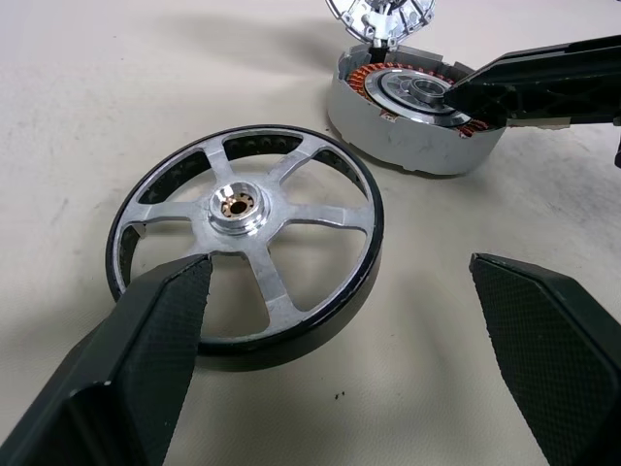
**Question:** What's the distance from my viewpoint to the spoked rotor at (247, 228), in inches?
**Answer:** 4 inches.

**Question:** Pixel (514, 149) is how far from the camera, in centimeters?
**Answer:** 22 centimeters.

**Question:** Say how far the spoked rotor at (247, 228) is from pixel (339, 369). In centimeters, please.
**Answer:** 5 centimeters.

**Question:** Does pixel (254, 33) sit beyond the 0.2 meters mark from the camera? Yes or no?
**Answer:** Yes.

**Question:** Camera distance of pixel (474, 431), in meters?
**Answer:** 0.11 meters.

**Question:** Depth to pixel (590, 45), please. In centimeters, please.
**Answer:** 14 centimeters.

